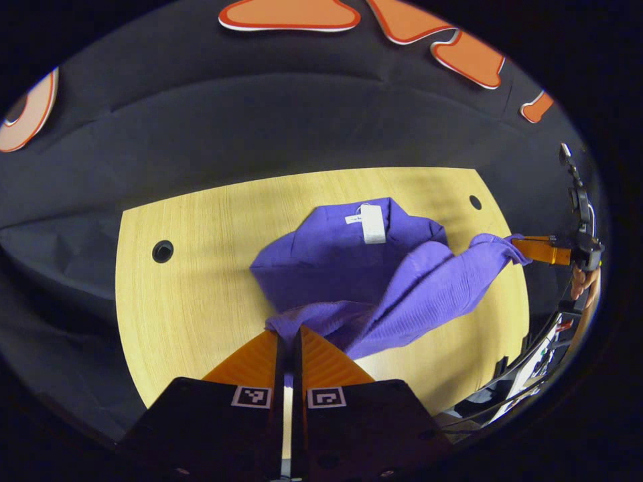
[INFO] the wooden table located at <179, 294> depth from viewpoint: 366 mm
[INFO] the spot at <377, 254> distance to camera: 450 mm
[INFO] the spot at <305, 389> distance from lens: 71 mm
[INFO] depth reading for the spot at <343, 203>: 498 mm
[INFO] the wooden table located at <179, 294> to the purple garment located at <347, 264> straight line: 363 mm
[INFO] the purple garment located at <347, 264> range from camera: 435 mm
